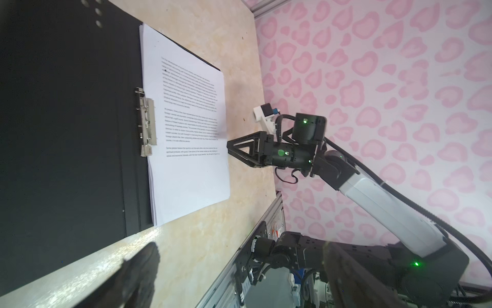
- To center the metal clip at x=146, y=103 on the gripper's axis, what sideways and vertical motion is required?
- Left 145mm / up 33mm
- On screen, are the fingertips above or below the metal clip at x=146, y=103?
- Below
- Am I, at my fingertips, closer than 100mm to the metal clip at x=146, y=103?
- No
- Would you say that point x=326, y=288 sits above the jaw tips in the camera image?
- No
